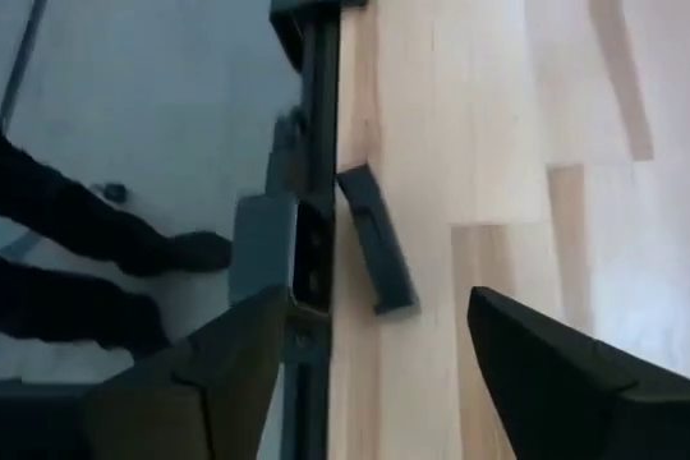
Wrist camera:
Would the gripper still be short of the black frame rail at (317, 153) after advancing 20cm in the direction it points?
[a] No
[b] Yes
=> [a] No
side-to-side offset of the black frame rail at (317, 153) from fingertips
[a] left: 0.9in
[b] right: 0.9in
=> [a] left: 0.9in
